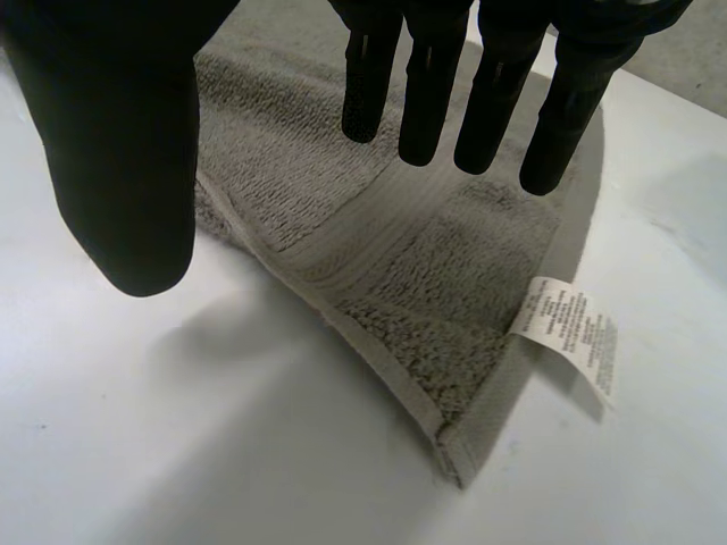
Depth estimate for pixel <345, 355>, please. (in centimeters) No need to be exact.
approximately 18 centimeters
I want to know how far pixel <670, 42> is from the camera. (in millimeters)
approximately 530 millimeters
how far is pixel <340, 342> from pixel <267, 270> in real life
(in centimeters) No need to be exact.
approximately 4 centimeters
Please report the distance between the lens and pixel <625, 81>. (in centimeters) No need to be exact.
approximately 53 centimeters
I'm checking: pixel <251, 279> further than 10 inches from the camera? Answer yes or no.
no
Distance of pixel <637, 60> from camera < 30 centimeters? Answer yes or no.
no
